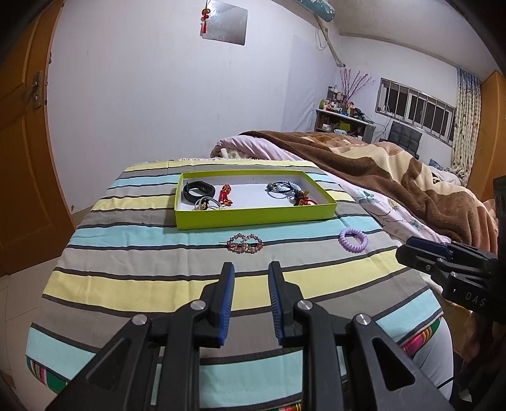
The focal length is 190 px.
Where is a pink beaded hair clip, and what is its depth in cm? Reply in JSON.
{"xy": [244, 244], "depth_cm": 26.3}
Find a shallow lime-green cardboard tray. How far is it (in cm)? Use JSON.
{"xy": [253, 218], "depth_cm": 29.9}
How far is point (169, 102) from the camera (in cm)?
107.2
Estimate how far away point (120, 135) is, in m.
0.969
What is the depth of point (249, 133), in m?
0.843
